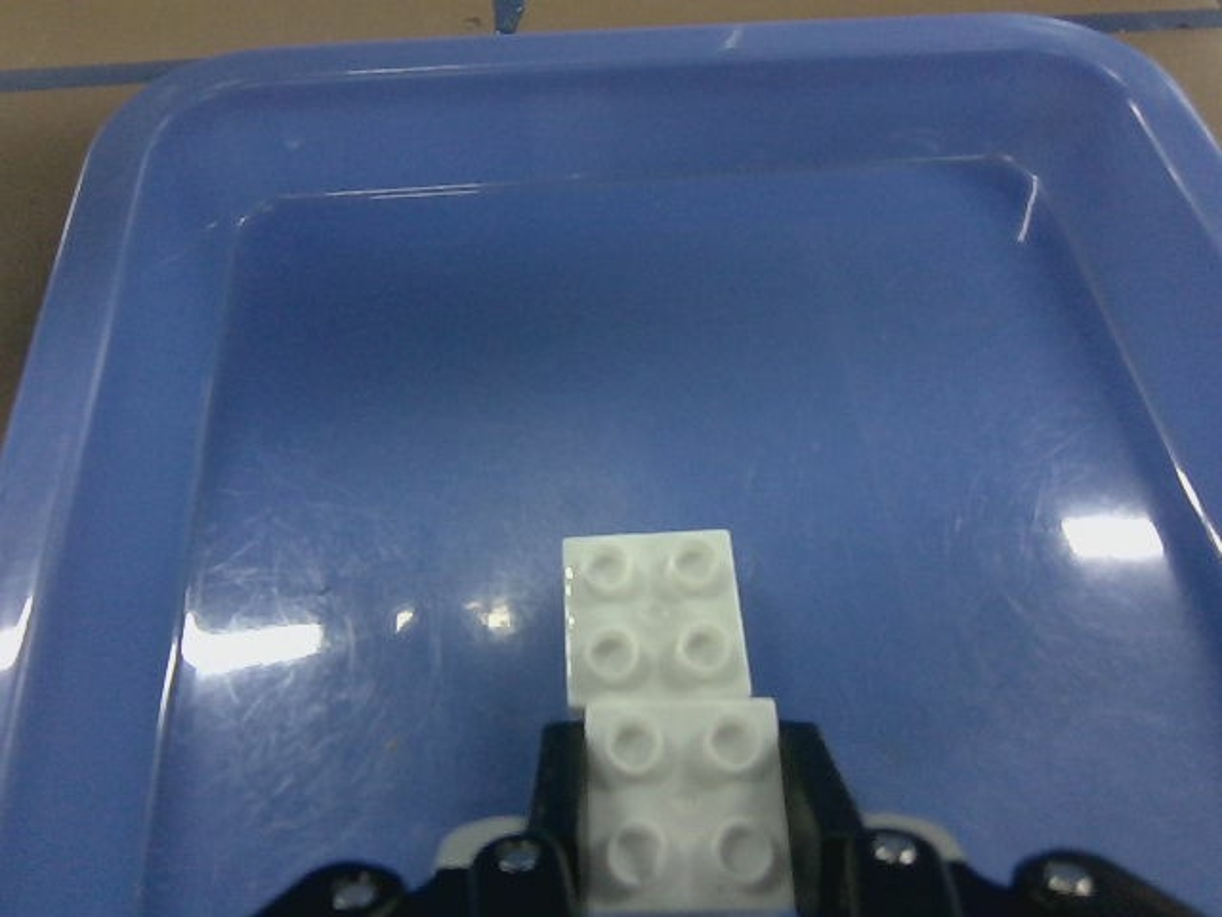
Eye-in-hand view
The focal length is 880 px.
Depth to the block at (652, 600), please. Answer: 15.9 cm
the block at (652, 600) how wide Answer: 3.1 cm
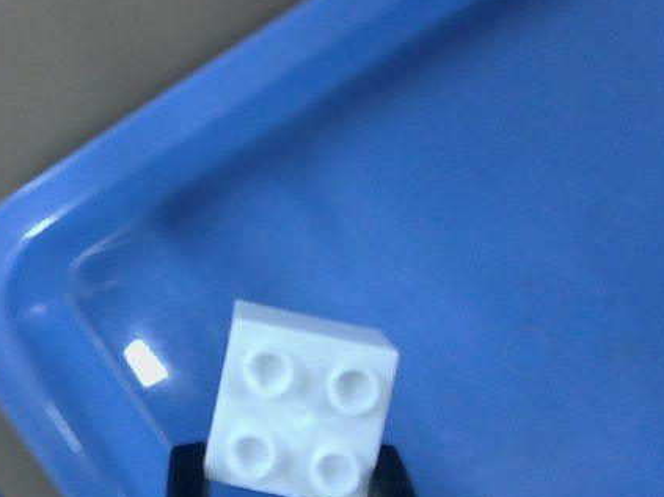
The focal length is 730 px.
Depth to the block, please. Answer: 13.9 cm
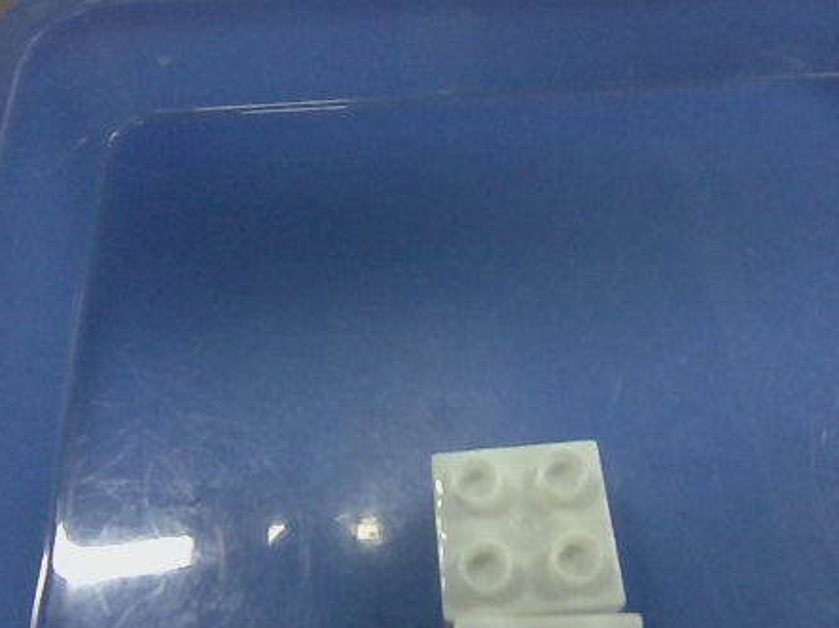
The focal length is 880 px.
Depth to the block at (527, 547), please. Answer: 15.6 cm
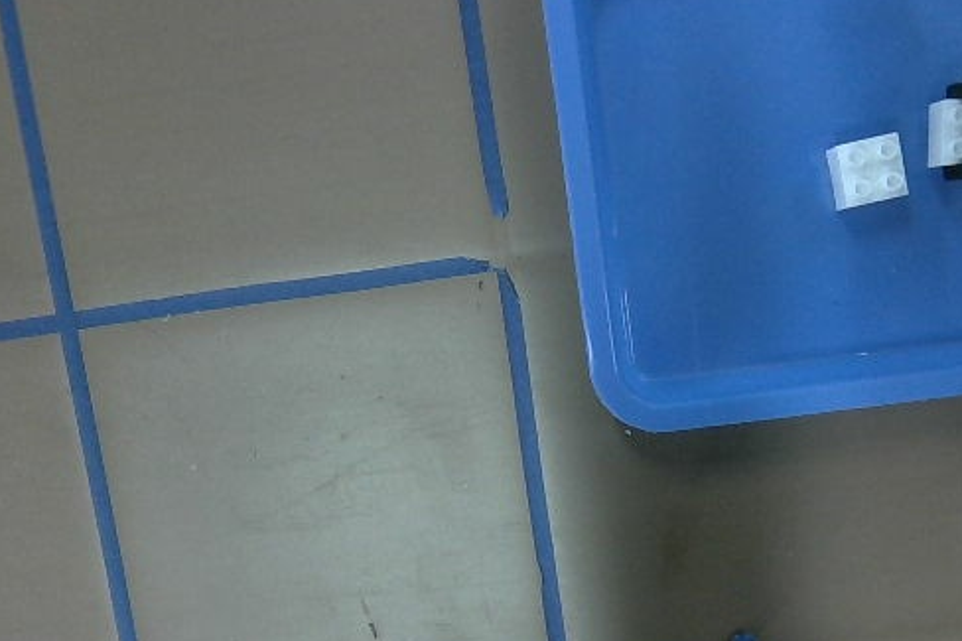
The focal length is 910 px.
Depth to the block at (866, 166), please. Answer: 46.5 cm
